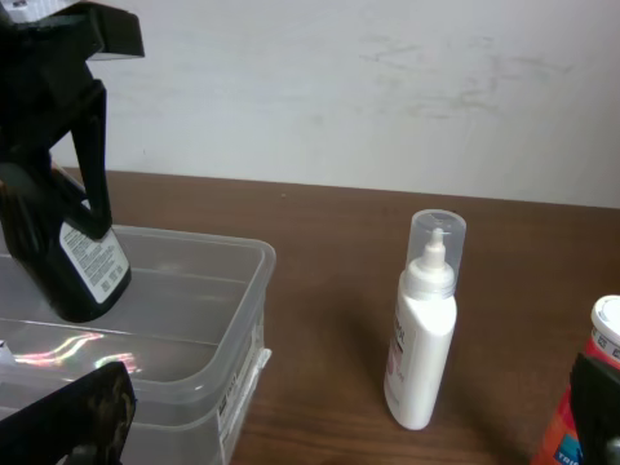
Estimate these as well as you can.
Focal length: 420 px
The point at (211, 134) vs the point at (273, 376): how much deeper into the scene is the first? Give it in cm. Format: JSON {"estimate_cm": 31.1}
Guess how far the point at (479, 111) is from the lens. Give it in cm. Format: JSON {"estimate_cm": 55.0}
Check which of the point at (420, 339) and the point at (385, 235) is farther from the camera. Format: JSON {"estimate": "point at (385, 235)"}
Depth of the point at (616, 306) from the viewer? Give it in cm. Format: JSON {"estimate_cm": 17.3}
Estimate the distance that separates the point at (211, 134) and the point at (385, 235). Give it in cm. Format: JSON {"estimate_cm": 30.3}
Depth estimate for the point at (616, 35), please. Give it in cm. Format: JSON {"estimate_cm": 48.2}
